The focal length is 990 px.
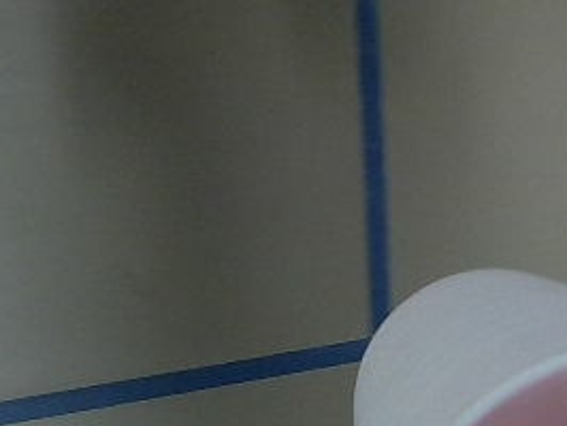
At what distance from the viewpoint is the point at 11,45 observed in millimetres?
347

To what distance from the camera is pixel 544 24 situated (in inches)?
15.94

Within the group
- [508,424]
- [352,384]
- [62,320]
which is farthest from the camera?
[352,384]

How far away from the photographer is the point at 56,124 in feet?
1.177

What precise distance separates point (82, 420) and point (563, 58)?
0.808 feet

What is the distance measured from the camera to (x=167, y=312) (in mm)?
390

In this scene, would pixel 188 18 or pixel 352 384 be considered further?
pixel 352 384

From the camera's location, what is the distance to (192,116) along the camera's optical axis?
0.372 m

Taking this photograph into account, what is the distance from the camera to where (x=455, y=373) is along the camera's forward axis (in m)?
0.155

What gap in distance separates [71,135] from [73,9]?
4.5 centimetres

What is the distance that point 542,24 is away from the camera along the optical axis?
1.328ft

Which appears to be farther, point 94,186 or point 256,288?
point 256,288

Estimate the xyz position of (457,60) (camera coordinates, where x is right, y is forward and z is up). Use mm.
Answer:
(70, 398, 62)

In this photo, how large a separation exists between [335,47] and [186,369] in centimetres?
14.1

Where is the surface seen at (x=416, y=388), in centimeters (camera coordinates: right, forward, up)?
(2.2, 16.2, -2.9)

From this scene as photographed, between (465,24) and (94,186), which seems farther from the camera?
(465,24)

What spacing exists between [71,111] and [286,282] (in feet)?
0.361

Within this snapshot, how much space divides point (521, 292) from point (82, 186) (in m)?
0.223

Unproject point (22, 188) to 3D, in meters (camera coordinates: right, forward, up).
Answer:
(-0.095, 0.361, 0.009)

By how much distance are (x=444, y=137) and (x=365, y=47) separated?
5.2cm

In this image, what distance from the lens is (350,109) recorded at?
0.390 m

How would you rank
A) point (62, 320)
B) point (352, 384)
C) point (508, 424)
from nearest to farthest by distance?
point (508, 424) < point (62, 320) < point (352, 384)

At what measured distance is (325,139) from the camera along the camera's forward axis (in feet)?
1.280
